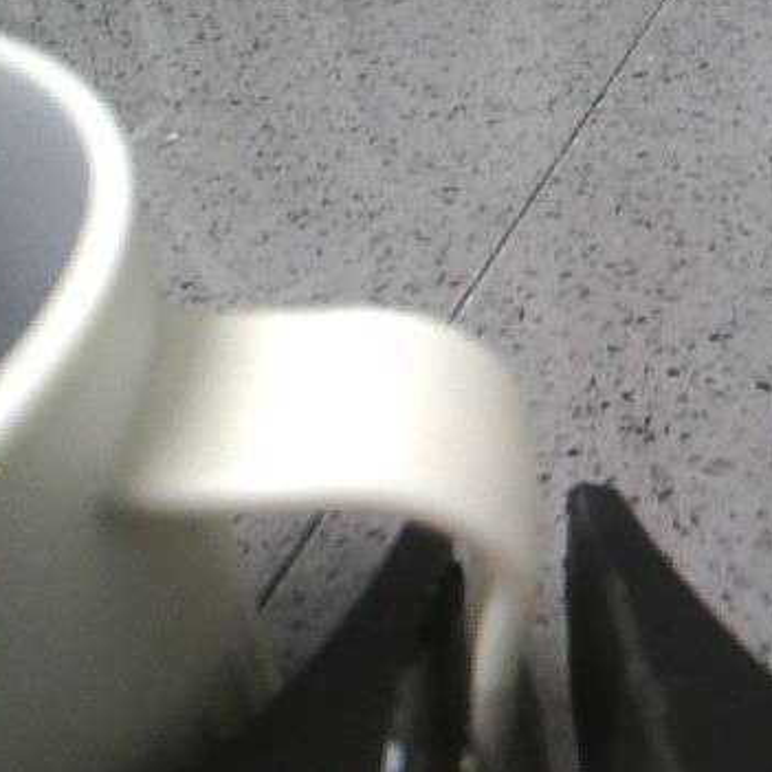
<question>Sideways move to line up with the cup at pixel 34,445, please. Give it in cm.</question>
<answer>Left by 2.6 centimetres.</answer>
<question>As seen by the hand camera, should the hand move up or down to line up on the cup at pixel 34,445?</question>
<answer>Up.</answer>
